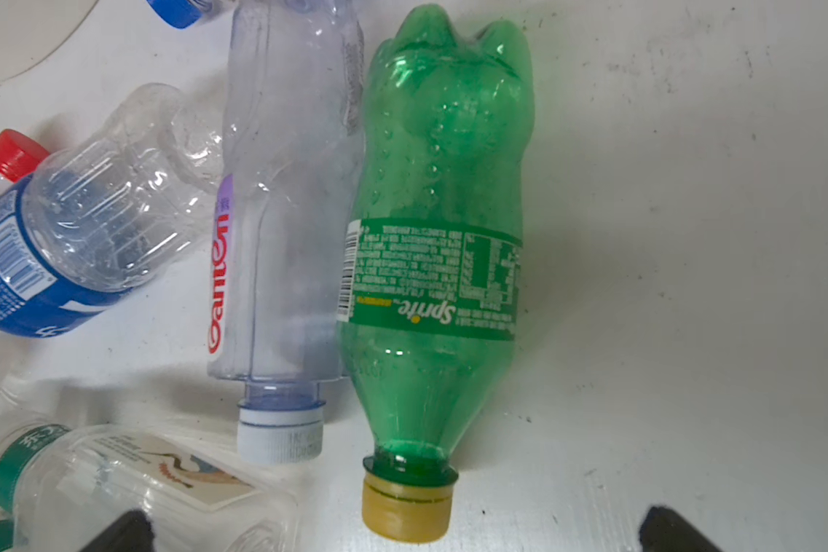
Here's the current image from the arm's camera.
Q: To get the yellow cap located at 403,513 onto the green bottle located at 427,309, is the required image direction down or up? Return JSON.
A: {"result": "up"}
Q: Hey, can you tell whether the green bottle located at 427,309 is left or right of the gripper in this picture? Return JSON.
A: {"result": "right"}
